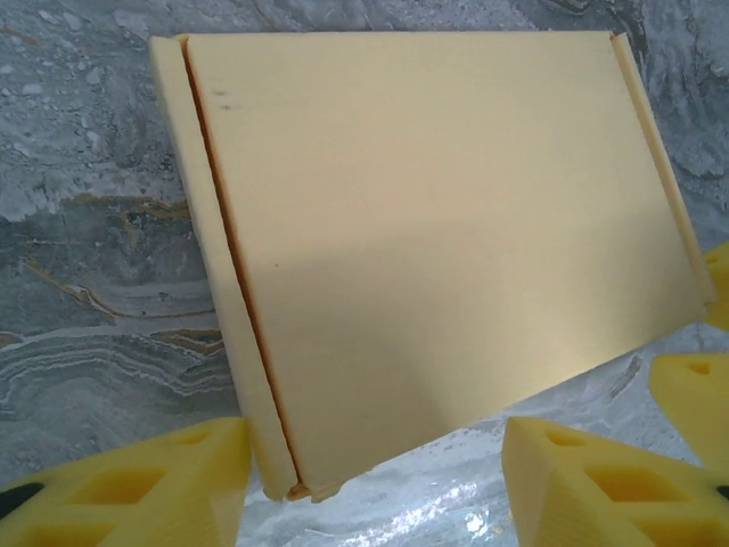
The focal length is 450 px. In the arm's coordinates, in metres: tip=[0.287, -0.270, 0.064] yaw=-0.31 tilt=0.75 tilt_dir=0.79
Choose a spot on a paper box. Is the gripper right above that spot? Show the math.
Paper box: pixel (433, 217)
Going straight down, the gripper lands at: (368, 439)
Error right in the image ~ 0.017 m
Error up in the image ~ 0.053 m
Image right, in the arm's axes = (cos(yaw), sin(yaw)) = (cos(-0.31), sin(-0.31)) = (0.952, -0.305)
Image up, in the arm's axes = (-sin(yaw), cos(yaw)) = (0.305, 0.952)
Move = error right * image right + error up * image up = 0.017 * (0.952, -0.305) + 0.053 * (0.305, 0.952) = (0.032, 0.045) m
Goal = tip + move = (0.287, -0.270) + (0.032, 0.045) = (0.319, -0.225) m
Length of the move = sqrt(0.032**2 + 0.045**2) = 0.055 m
Lined up (within 0.02 m)? 0.055 >= 0.02, so no
